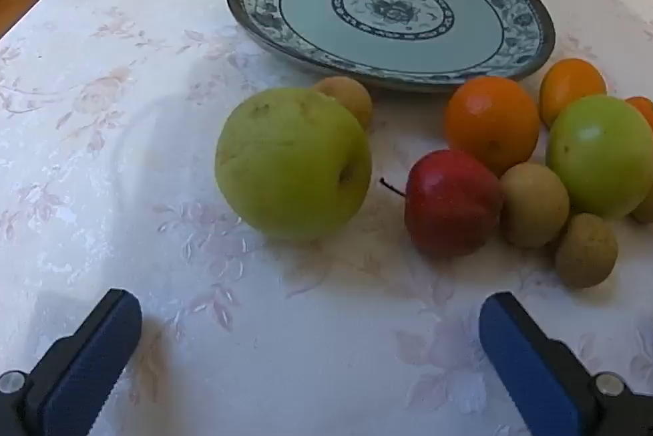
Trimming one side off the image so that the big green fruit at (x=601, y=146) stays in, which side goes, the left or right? Left.
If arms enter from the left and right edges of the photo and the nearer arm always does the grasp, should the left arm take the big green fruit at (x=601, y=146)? No.
